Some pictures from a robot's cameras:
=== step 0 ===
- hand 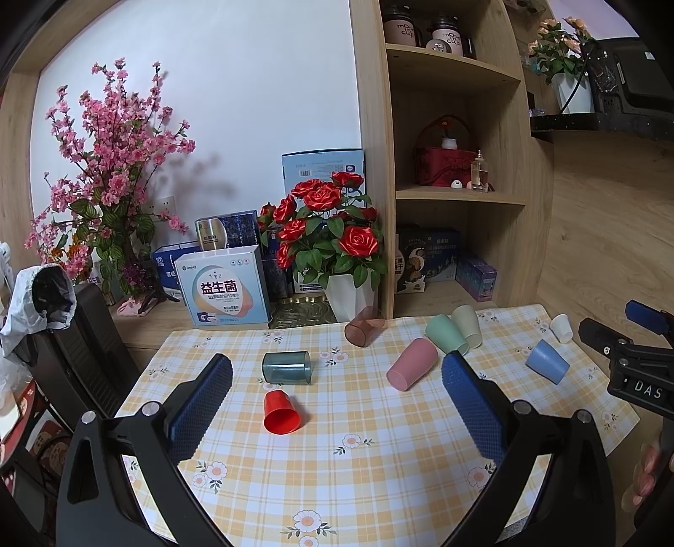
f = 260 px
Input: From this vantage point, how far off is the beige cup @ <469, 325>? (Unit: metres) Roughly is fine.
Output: 0.57
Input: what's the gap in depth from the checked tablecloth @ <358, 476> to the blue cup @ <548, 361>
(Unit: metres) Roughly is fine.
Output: 0.09
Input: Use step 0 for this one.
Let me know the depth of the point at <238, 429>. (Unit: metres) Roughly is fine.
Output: 0.40
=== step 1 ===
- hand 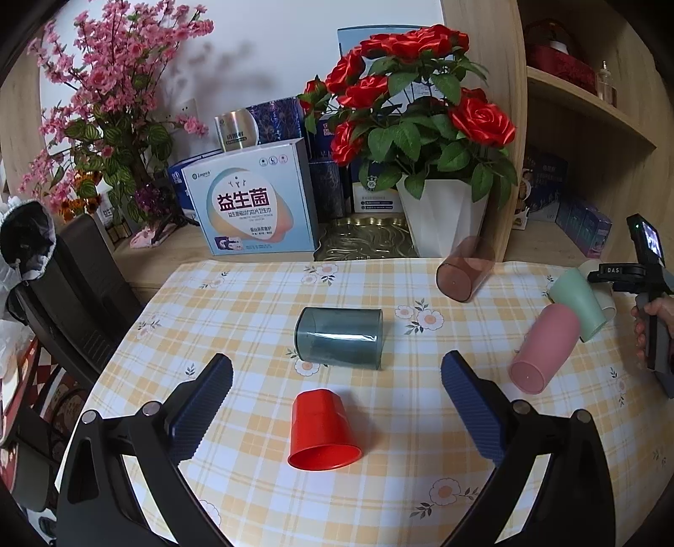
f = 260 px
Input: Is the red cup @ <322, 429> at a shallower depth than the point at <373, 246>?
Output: yes
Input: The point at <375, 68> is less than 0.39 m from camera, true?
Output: yes
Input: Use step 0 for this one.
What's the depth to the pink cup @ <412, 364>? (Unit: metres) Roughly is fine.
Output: 0.47
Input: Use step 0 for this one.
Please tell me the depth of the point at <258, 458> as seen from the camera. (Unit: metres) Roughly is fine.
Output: 0.35
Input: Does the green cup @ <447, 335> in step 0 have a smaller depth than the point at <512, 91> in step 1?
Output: no
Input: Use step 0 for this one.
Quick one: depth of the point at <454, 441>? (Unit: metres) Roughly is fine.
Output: 0.35
